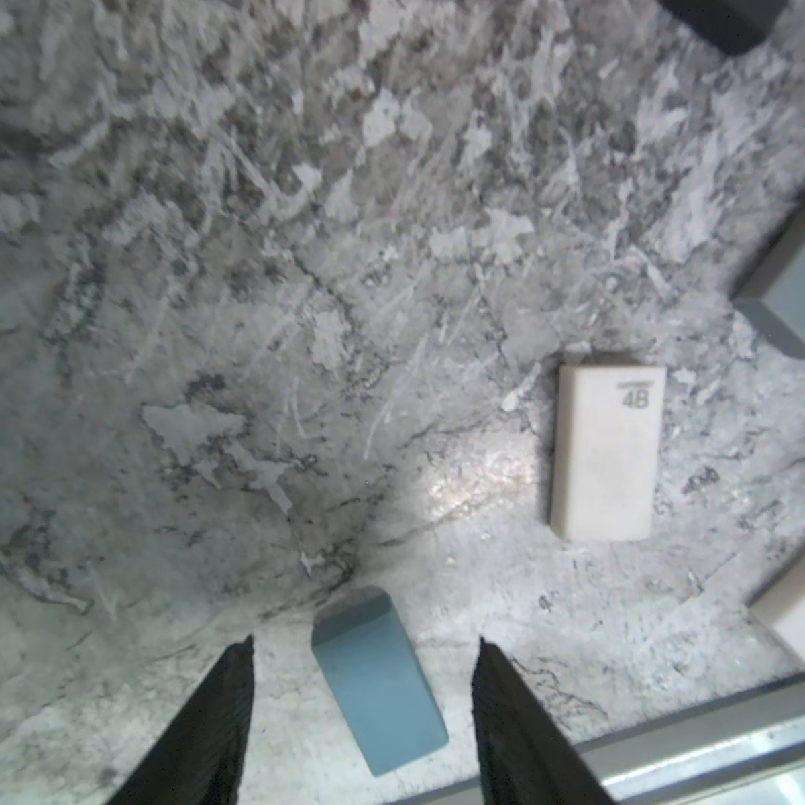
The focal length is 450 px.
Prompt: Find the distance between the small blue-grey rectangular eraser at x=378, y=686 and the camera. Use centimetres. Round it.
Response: 12 centimetres.

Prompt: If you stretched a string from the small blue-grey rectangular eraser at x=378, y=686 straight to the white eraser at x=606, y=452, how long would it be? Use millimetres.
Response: 85 millimetres.

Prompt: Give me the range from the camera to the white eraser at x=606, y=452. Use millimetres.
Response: 116 millimetres.

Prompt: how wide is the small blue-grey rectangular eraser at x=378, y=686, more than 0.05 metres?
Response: Nope.

